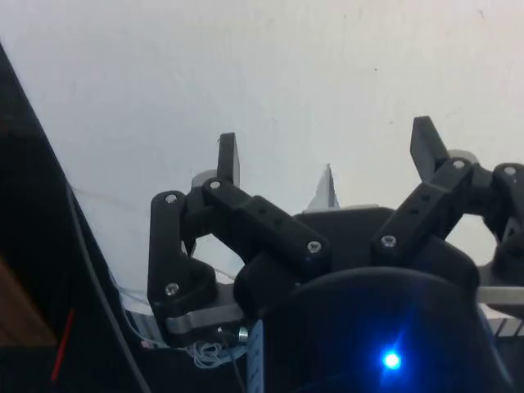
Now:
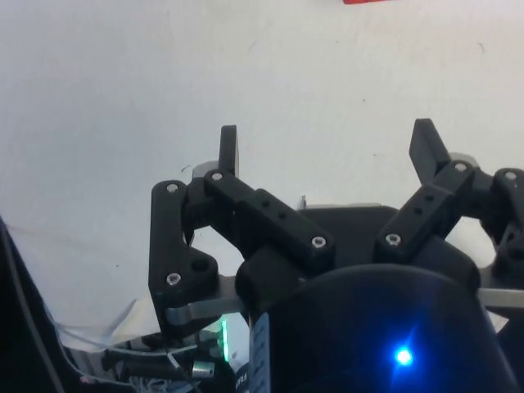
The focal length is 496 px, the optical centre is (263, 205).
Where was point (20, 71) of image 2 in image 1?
[81, 56]
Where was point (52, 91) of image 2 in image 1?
[108, 72]
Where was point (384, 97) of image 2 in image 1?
[394, 67]
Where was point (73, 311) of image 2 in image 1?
[132, 275]
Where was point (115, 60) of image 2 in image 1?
[157, 44]
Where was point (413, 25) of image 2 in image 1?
out of view
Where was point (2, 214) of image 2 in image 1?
[72, 183]
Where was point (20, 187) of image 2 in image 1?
[85, 159]
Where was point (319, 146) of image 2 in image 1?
[338, 116]
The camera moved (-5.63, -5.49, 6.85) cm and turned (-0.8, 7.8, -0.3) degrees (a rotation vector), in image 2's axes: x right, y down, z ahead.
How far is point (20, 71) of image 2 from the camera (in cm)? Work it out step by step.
Same point in image 1: (81, 56)
Lens distortion: small
With the camera's turn undone = (81, 56) rotated by (0.8, -7.8, 0.3) degrees = (0, 38)
Parallax in y = 38 - 71 = -33 px
Pixels from centre = 38 - 205 = -167 px
Depth = (focal length × move down - pixels from centre × move ahead) / parallax = (496 × (-5.49) - (-167) × 6.85) / (-33) = (-2723.04 - (-1143.95)) / (-33) = -1579.09 / (-33) = 47.9 cm
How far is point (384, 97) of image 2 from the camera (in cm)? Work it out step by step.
Same point in image 1: (394, 67)
Lens distortion: small
With the camera's turn undone = (394, 67) rotated by (0.8, -7.8, 0.3) degrees = (325, 64)
Parallax in x = 325 - 384 = -59 px
Pixels from centre = 325 - 263 = 62 px
Depth = (focal length × move right - pixels from centre × move ahead) / parallax = (496 × (-5.63) - 62 × 6.85) / (-59) = (-2792.48 - 424.7) / (-59) = -3217.18 / (-59) = 54.5 cm
